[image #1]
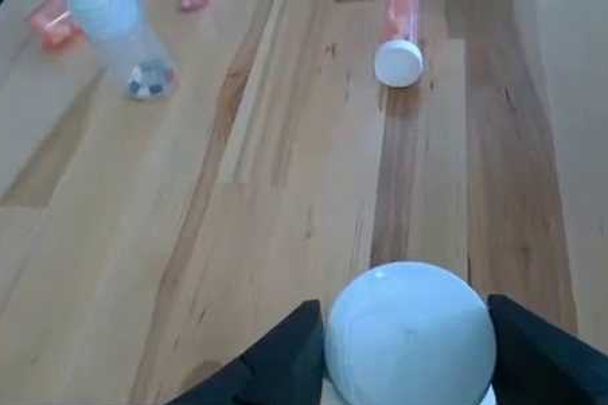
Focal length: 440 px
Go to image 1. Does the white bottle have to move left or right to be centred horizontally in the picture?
Right.
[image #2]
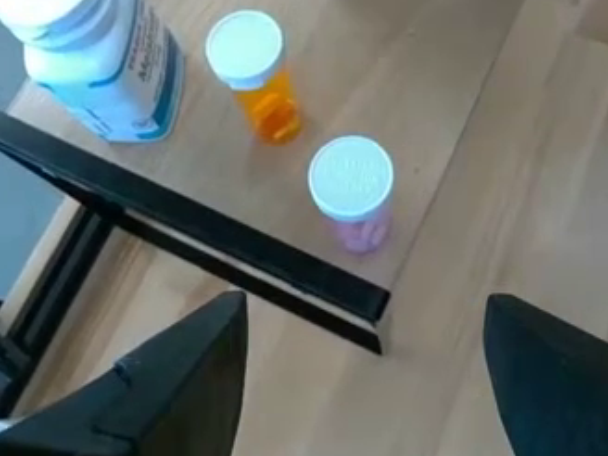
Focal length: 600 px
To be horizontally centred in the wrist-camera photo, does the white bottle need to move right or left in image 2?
Right.
